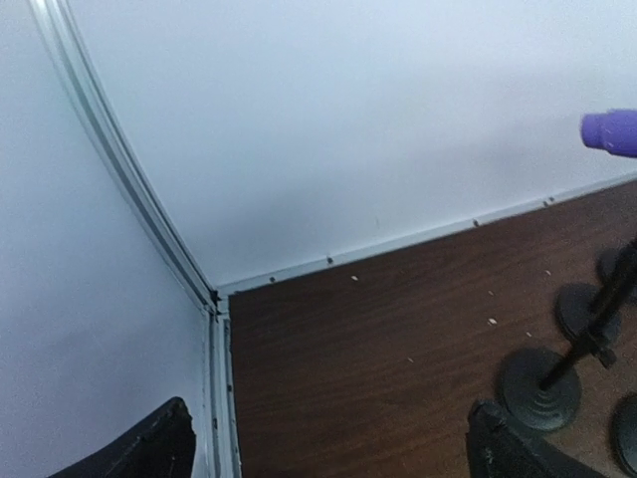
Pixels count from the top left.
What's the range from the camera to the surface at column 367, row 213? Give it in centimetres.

roughly 52.2 cm

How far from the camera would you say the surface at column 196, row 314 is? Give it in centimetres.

roughly 51.8 cm

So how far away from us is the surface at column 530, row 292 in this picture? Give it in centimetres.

roughly 42.8 cm

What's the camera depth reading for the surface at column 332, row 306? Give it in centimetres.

roughly 47.8 cm

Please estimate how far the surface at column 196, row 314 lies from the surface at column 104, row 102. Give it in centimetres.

roughly 35.3 cm

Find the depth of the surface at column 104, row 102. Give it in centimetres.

roughly 31.0 cm

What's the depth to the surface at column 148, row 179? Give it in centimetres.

roughly 40.0 cm

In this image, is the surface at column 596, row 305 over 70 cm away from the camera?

no

